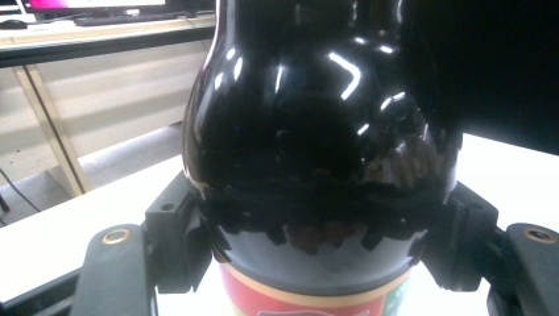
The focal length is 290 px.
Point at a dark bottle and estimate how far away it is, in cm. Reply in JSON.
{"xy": [323, 141], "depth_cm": 5.2}
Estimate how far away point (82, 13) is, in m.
1.36
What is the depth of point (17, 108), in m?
1.02
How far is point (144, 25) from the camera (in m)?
1.16
